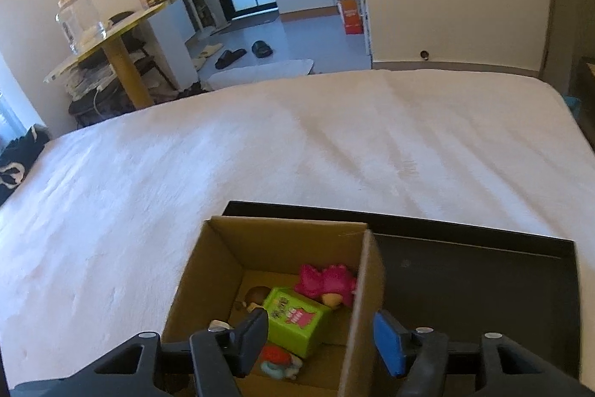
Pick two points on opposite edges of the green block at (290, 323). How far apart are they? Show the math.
True span ≈ 4.8 cm
Opposite edges: (280, 346), (304, 296)
Span in the image = √((304 − 280)² + (346 − 296)²) = 55 px
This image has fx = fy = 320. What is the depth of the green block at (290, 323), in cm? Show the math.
Depth = focal length × true span / span in the image = 320 × 4.8 / 55 = 27.9 cm
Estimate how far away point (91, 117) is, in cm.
121.5
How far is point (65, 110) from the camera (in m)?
1.185
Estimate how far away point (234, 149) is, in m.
0.516
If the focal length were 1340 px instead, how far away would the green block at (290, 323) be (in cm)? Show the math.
Depth = focal length × true span / span in the image = 1340 × 4.8 / 55 = 116.9 cm
